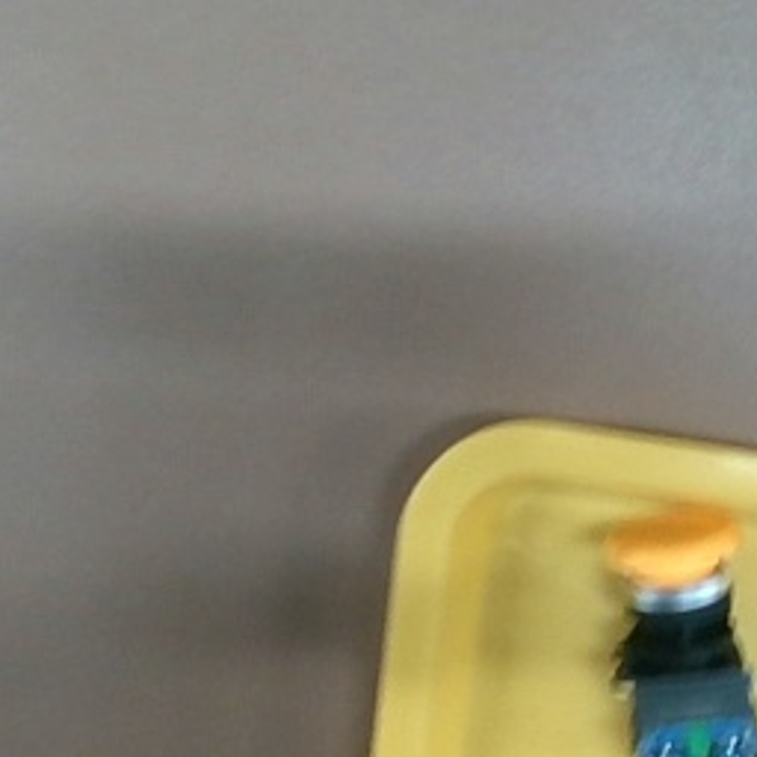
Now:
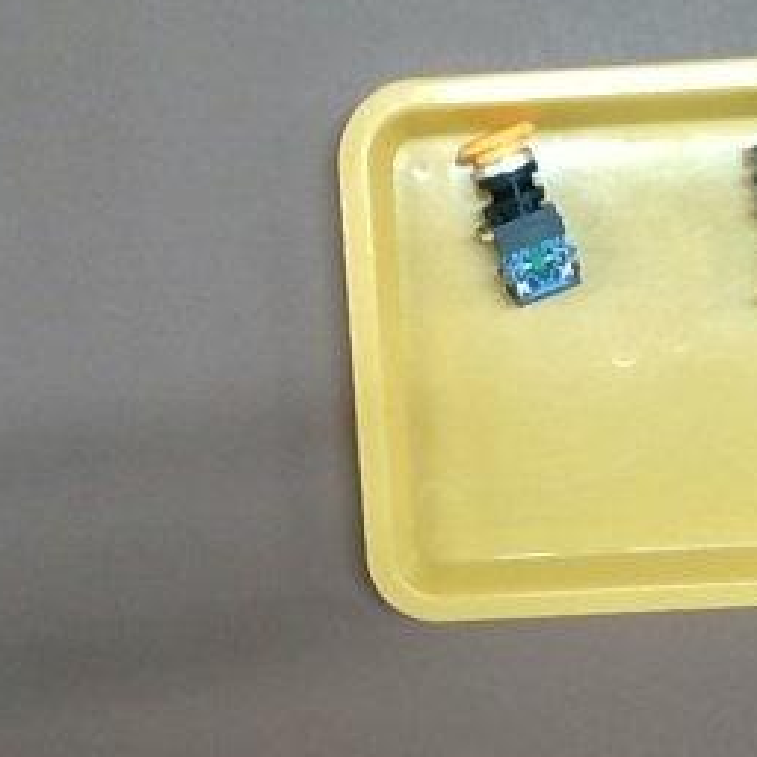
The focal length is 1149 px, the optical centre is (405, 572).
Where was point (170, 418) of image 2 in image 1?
out of view
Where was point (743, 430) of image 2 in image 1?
out of view
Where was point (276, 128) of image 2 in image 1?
[324, 425]
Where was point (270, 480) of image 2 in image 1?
out of view
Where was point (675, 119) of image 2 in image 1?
out of view
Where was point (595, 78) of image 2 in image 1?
out of view
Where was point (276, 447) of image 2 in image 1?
out of view
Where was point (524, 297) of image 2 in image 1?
out of view
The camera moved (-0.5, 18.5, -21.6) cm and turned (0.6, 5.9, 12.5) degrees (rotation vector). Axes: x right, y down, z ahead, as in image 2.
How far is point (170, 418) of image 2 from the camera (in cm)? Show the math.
In image 1: out of view, so can't triangulate
Depth by eye ≈ 59.6 cm
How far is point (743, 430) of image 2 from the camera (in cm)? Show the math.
In image 1: out of view, so can't triangulate
Depth by eye ≈ 59.4 cm
